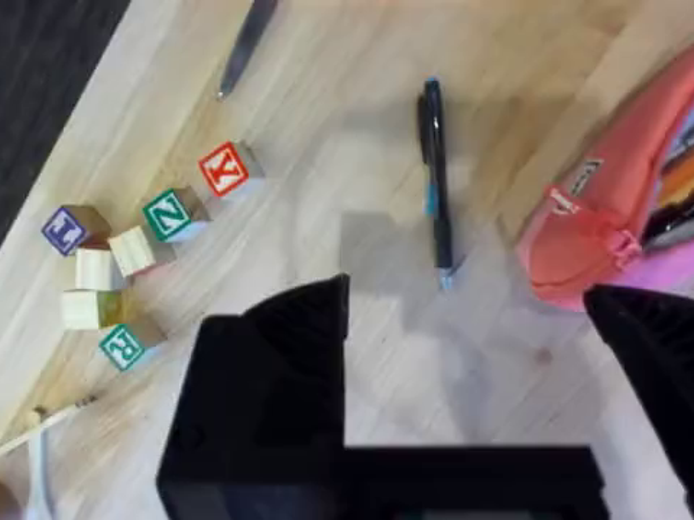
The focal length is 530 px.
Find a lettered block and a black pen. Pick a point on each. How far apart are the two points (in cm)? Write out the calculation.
Lettered block: at (78, 224), depth ≈ 39.2 cm
Black pen: at (431, 100), depth ≈ 35.8 cm
Difference in the image plane ≈ 26.9 cm
Depth difference = 39.2 − 35.8 = 3.4 cm
Straight-line distance = √(difference in the image plane² + depth difference²) = √(26.9² + 3.4²) = 27.1 cm
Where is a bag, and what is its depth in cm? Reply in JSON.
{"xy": [581, 250], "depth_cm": 27.8}
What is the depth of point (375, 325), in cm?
38.2
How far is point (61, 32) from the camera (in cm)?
141.4
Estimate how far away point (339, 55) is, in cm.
37.7
